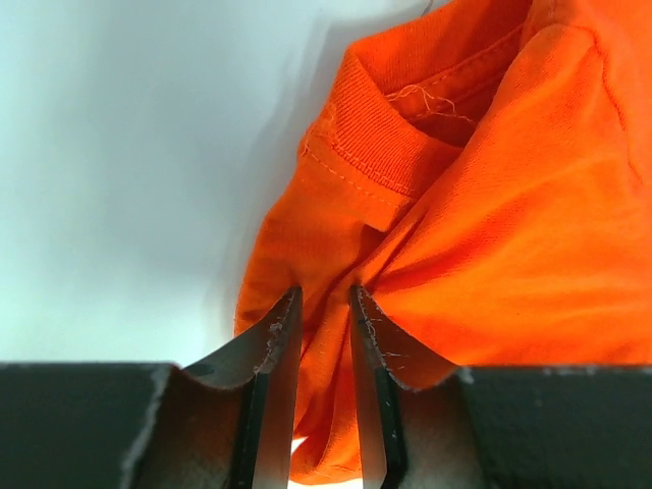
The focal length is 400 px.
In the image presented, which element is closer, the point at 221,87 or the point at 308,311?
the point at 221,87

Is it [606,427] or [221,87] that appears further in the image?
[221,87]

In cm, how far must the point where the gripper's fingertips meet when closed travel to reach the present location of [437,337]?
5.1

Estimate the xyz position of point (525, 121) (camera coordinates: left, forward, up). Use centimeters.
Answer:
(-5.0, 10.1, 3.2)

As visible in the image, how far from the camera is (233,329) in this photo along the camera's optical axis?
0.516 feet

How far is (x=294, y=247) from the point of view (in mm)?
131

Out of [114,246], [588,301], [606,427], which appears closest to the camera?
[606,427]

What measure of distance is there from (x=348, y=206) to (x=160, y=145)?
0.193ft

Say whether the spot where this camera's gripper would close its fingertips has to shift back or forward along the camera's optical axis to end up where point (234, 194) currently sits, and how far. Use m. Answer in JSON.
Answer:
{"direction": "back", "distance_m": 0.020}

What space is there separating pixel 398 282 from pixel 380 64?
6.9 cm

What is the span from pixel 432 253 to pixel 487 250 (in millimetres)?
17

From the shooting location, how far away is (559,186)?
0.382 ft

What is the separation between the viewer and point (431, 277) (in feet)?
0.433

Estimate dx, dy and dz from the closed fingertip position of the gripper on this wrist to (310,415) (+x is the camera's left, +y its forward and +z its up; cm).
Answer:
(0.6, 0.3, -4.7)

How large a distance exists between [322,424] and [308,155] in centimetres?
10.2

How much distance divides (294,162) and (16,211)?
3.32 inches

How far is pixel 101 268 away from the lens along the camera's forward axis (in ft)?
0.434

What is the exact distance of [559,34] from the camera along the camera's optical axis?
0.090 meters

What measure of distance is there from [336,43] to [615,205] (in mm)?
105

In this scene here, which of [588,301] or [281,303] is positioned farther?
[588,301]

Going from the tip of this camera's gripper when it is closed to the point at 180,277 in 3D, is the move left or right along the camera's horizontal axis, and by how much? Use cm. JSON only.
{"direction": "left", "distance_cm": 5.1}

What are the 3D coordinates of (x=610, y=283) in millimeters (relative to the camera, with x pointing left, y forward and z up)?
(-110, 154, -14)

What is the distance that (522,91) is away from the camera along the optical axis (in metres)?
0.095

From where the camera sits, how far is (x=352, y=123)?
0.110 metres

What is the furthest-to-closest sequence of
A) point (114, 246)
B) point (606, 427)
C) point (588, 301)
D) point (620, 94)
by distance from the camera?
1. point (588, 301)
2. point (114, 246)
3. point (620, 94)
4. point (606, 427)

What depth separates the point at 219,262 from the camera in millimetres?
141

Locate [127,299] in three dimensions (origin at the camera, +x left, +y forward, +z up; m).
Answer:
(0.072, 0.140, -0.018)
